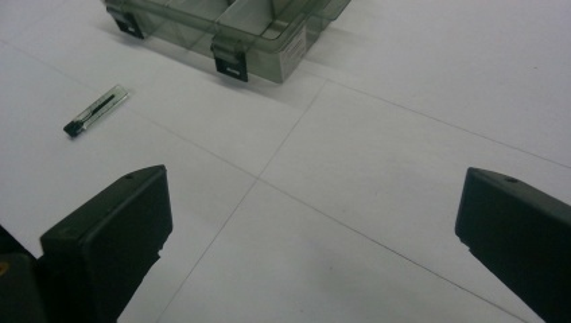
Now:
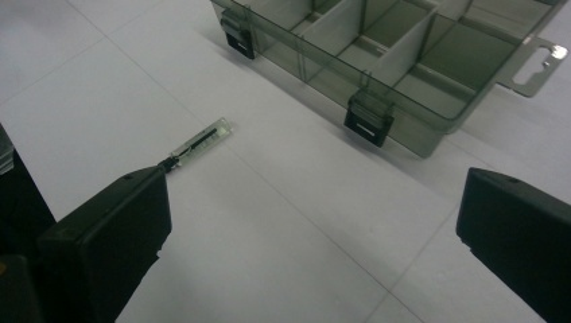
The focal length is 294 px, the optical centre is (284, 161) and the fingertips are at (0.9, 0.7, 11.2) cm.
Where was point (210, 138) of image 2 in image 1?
[110, 103]
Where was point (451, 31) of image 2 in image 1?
out of view
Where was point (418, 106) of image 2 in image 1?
[255, 38]
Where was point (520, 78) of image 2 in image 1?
[329, 9]
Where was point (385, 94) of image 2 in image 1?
[231, 34]
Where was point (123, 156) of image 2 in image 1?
[32, 132]
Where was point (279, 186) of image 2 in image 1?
[171, 127]
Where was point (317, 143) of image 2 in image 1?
[199, 90]
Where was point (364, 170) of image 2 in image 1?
[237, 101]
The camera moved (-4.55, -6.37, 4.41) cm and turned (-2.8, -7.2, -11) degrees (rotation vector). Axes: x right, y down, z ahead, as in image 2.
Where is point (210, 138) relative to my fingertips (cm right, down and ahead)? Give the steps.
Match in image 1: (110, 103)
Lens distortion: small
Without the rotation = (110, 103) rotated by (2.8, 7.2, 11) degrees = (169, 65)
Disparity in y = 65 - 138 = -73 px
Pixels from centre = 65 - 161 = -96 px
Depth = (focal length · move down - pixels from centre · move ahead) / disparity = (294 · (-6.37) - (-96) · 4.41) / (-73) = (-1872.78 - (-423.36)) / (-73) = -1449.42 / (-73) = 19.9 cm
Right of the camera = (x - centre x) · depth / focal length = (210 - 284) · 19.9 / 294 = -5.0 cm
Down from the camera = (y - centre y) · depth / focal length = (138 - 161) · 19.9 / 294 = -1.6 cm
Offset = (right, down, depth) - fingertips = (-5.0, -1.6, 19.9) - (0.9, 0.7, 11.2) = (-5.9, -2.3, 8.7) cm
If I closed now, would that point be between the fingertips? no
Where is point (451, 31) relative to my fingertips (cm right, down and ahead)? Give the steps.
Match in image 1: out of view, so can't triangulate
Estimated depth ≈ 17.2 cm
Right of the camera ≈ 9.9 cm
Down from the camera ≈ -7.7 cm
Offset = (right, down, depth) - fingertips = (9.9, -7.7, 17.2) - (0.9, 0.7, 11.2) = (9.0, -8.4, 6.0) cm
If I closed now, would that point be between the fingertips? no
